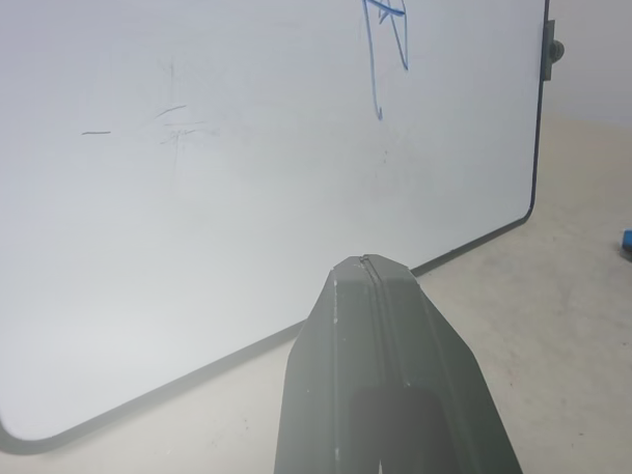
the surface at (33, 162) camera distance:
113 millimeters.
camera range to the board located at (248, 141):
149 millimeters.
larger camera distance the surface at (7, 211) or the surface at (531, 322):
The surface at (531, 322).
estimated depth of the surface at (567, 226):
282 millimeters.
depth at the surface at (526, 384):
162 millimeters.
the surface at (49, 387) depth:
129 millimeters.
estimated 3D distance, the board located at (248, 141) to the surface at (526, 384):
145 millimeters.
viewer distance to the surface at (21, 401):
125 millimeters.
